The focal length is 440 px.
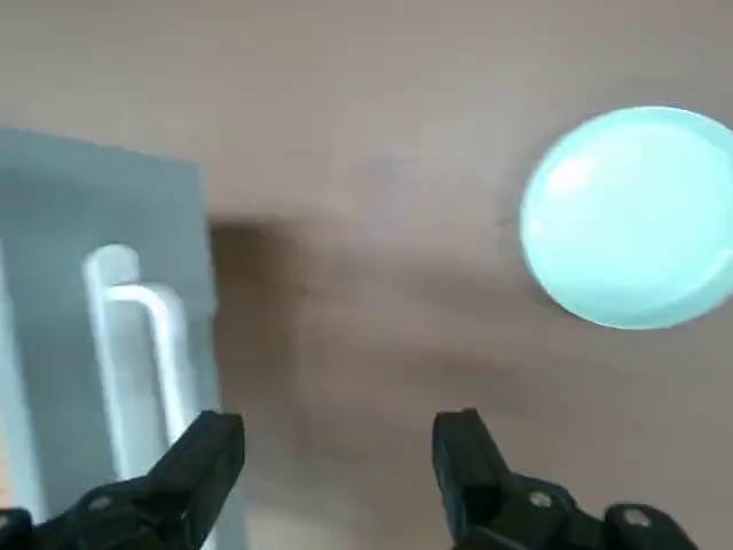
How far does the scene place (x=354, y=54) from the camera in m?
0.423

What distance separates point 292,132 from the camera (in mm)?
449

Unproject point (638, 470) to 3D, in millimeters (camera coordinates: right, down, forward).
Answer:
(254, 180, 415)

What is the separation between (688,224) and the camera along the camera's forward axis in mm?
375

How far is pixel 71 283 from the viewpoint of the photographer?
0.696 feet

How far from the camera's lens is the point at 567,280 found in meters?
0.404

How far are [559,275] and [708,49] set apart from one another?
0.698ft

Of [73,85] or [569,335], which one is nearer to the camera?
[569,335]

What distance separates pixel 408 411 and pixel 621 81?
36.3 cm

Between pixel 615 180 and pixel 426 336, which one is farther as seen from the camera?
pixel 426 336

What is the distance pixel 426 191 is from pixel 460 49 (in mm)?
130

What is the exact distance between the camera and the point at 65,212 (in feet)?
0.704

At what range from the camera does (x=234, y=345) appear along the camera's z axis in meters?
0.502

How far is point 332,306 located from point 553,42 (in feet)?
1.042

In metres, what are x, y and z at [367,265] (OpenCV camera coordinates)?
(-0.003, -0.015, 0.450)

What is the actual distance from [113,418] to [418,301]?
0.943 feet

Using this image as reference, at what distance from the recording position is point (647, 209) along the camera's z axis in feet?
1.250

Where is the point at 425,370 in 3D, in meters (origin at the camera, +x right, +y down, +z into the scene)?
(0.056, 0.092, 0.451)

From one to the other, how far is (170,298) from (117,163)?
8.7 cm

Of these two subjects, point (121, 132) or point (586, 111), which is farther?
point (121, 132)

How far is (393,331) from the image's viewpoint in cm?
45.3
